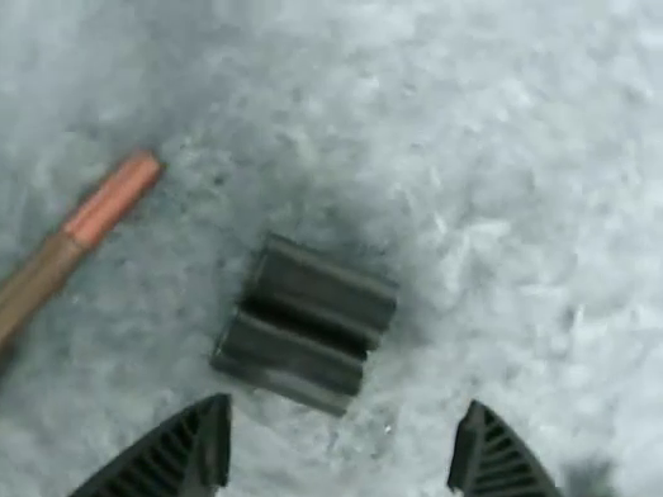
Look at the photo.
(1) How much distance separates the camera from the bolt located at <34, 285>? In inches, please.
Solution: Depth: 5.1 in.
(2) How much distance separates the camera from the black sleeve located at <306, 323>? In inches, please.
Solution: Depth: 5.3 in.
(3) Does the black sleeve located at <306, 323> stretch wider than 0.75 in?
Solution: Yes
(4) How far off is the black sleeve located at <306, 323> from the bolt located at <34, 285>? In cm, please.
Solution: It's about 6.2 cm.
